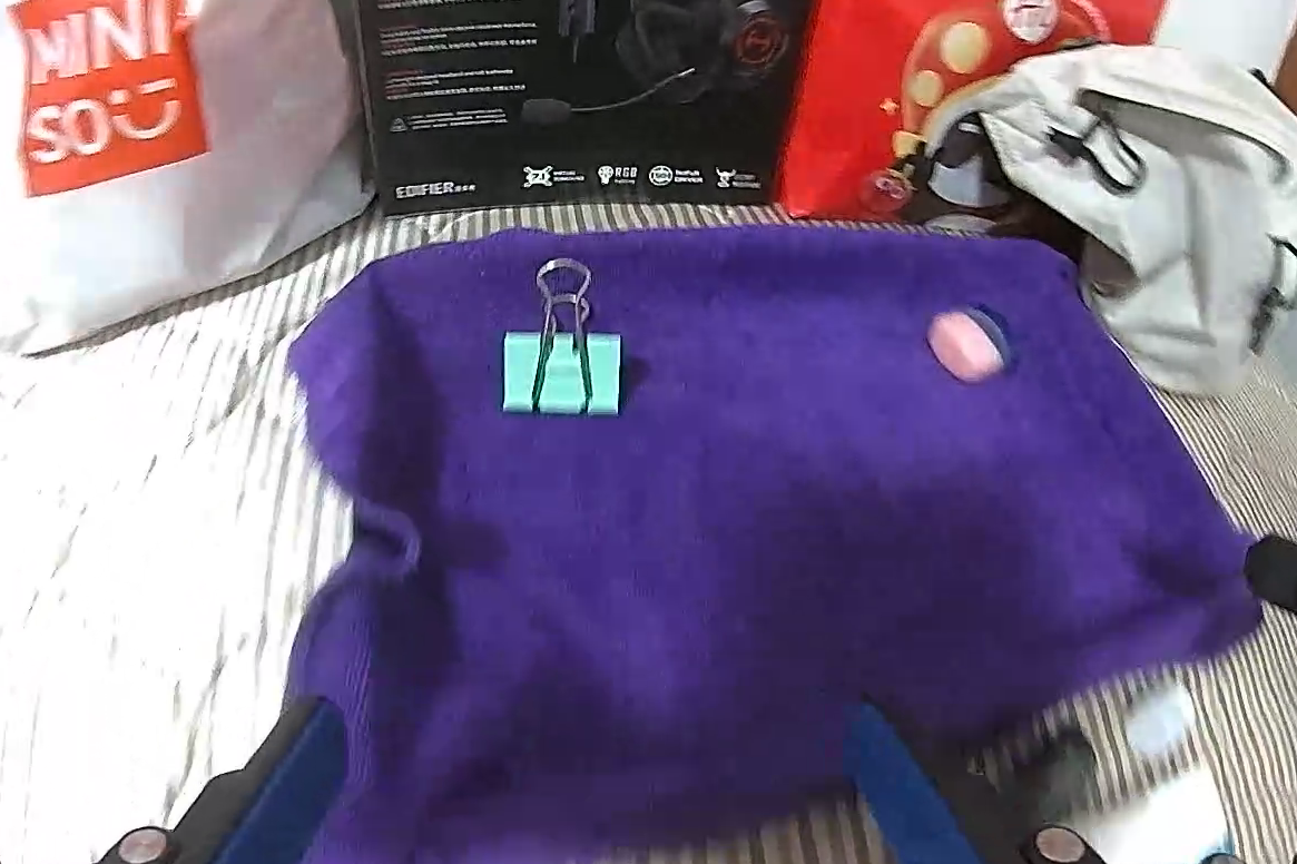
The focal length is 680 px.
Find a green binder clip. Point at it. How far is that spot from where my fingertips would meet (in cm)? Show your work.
Where the fingertips would meet: pixel (599, 691), depth ~ 13.1 cm
Green binder clip: pixel (577, 378), depth ~ 23.9 cm
Ahead = object depth - fingertip depth = 23.9 - 13.1 = 10.8 cm
Right of the fingertips ~ -0.8 cm
Down from the fingertips ~ -8.3 cm
Distance = sqrt(ahead**2 + right**2 + down**2) = sqrt(10.8**2 + (-0.8)**2 + (-8.3)**2) = 13.6 cm
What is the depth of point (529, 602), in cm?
20.3
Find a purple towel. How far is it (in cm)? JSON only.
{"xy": [577, 638], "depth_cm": 19.8}
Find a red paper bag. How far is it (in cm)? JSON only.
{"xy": [942, 5], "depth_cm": 22.5}
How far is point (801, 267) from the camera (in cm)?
27.3
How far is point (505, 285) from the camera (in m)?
0.254
